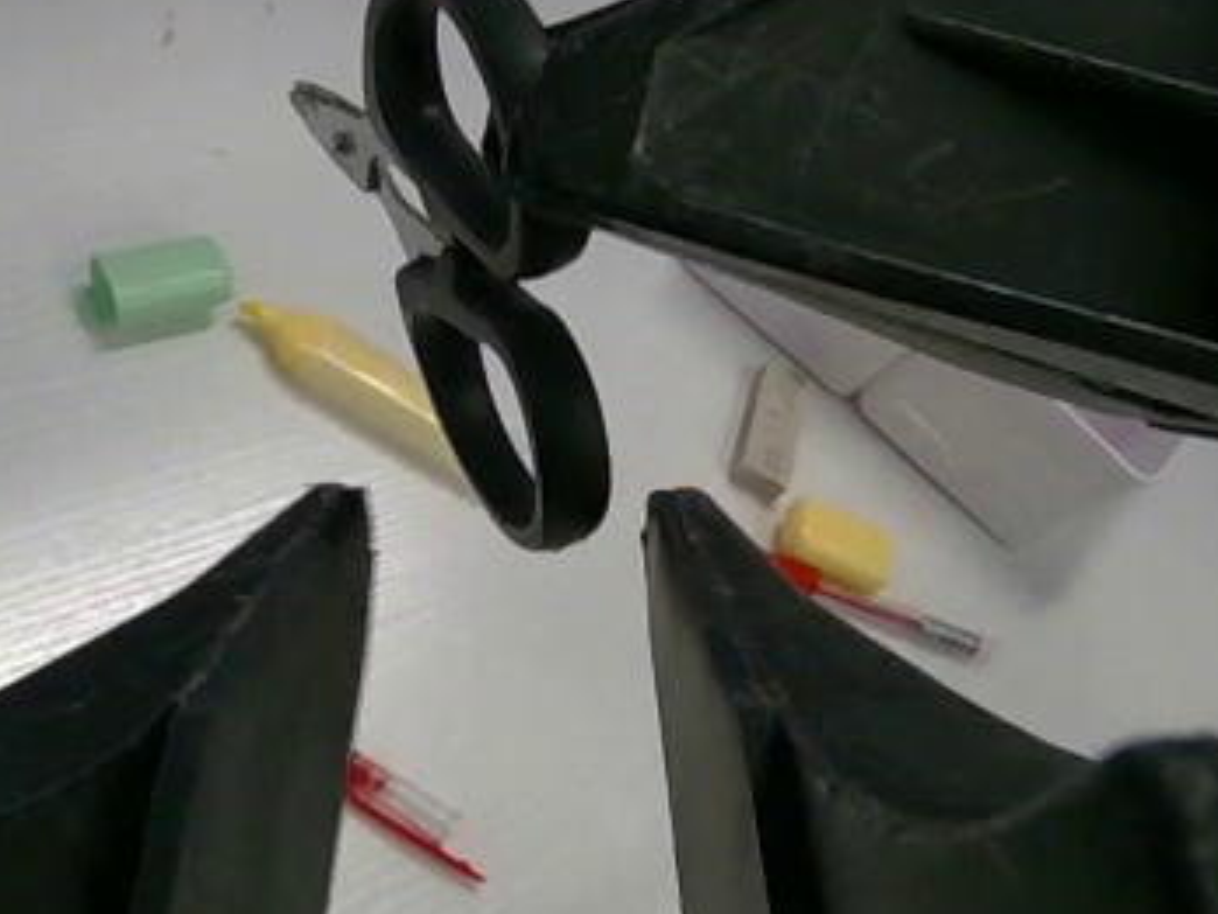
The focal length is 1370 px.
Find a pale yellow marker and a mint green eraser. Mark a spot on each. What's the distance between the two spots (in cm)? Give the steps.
Pale yellow marker: at (327, 362), depth ≈ 43.1 cm
Mint green eraser: at (159, 288), depth ≈ 41.0 cm
Difference in the image plane ≈ 5.2 cm
Depth difference = 43.1 - 41.0 = 2.1 cm
Total distance = √(difference in the image plane² + depth difference²) = √(5.2² + 2.1²) = 5.6 cm
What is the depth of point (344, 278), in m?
0.46
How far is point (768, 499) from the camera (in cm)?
49.8
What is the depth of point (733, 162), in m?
0.11
